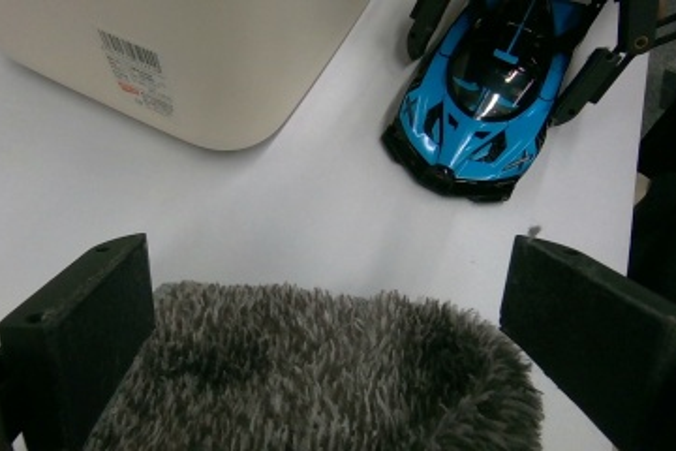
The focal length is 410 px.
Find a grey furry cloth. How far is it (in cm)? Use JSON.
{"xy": [278, 367], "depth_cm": 11.5}
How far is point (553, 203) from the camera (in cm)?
19.9
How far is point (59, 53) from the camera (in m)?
0.18
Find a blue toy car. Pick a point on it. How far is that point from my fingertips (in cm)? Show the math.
Where the fingertips would meet: at (326, 252), depth ~ 11.4 cm
Blue toy car: at (464, 136), depth ~ 18.7 cm
Ahead = object depth - fingertip depth = 18.7 - 11.4 = 7.3 cm
Right of the fingertips ~ 7.0 cm
Down from the fingertips ~ -4.9 cm
Total distance = sqrt(ahead**2 + right**2 + down**2) = sqrt(7.3**2 + 7.0**2 + (-4.9)**2) = 11.2 cm
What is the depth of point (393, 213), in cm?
19.2
